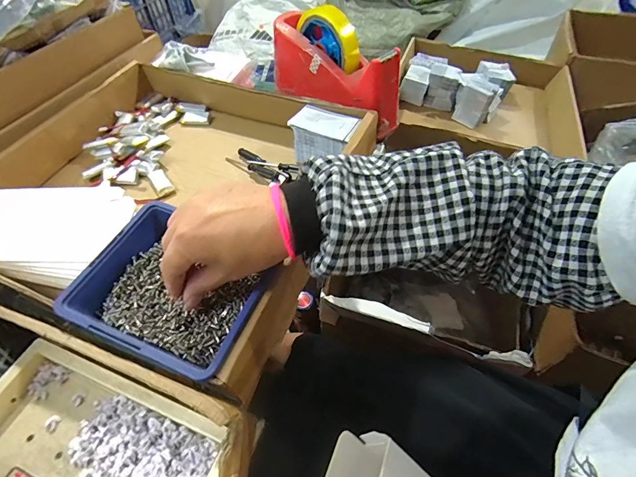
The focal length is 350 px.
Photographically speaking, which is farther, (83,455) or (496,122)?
(496,122)

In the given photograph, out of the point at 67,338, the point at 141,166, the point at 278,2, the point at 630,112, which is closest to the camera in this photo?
the point at 67,338

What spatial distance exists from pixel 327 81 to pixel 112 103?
0.30 m

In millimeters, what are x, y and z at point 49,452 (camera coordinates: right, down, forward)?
(-196, 156, 256)

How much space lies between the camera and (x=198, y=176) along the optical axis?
441 millimetres

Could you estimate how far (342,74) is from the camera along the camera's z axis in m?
0.43

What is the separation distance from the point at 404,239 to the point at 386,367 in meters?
0.38

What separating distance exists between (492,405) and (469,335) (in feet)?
1.73

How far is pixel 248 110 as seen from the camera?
0.49m

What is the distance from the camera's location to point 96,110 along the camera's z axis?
476 millimetres

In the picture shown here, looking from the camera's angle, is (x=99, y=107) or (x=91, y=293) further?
(x=99, y=107)

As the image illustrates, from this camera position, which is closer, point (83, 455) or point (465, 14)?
point (83, 455)

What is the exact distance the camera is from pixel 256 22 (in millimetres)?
1135

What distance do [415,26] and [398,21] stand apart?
62 millimetres

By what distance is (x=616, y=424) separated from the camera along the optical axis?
0.685 ft

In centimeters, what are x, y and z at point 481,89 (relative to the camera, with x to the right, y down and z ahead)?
(32.0, -29.2, 68.5)

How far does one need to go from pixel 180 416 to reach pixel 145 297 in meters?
0.10

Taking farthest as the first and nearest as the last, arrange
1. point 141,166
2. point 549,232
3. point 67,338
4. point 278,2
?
point 278,2
point 141,166
point 67,338
point 549,232

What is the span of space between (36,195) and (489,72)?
33.30 inches

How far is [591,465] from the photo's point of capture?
0.704ft

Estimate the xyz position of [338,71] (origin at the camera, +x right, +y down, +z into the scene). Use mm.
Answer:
(26, -208, 437)

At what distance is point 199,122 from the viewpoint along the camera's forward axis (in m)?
0.50

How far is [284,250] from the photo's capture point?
23.8 centimetres
